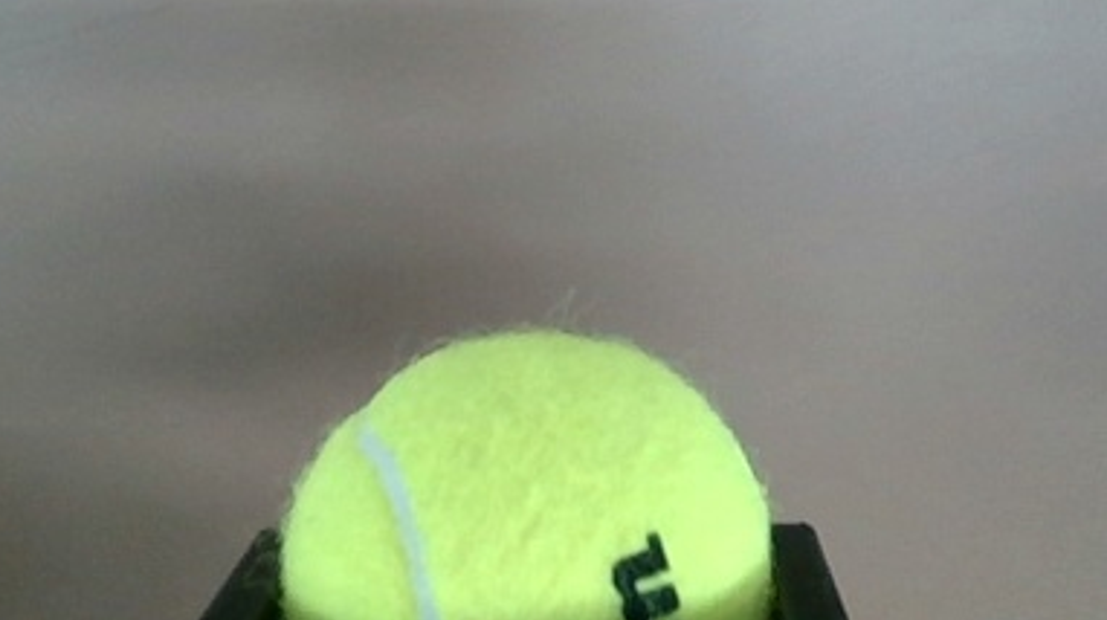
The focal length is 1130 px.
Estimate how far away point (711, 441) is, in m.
0.14
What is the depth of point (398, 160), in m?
0.37
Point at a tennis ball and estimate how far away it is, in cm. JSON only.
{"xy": [528, 537], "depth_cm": 12.2}
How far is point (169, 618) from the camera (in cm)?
39.9
